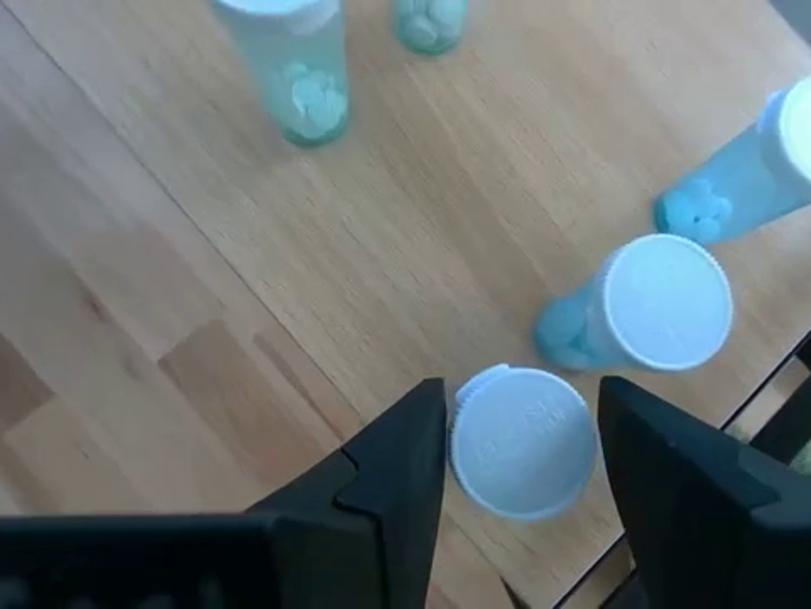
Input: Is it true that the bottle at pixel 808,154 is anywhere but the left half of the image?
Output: yes
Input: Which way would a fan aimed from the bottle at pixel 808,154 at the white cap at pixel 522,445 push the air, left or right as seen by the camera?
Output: left
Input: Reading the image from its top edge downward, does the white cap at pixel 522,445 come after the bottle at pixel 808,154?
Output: yes
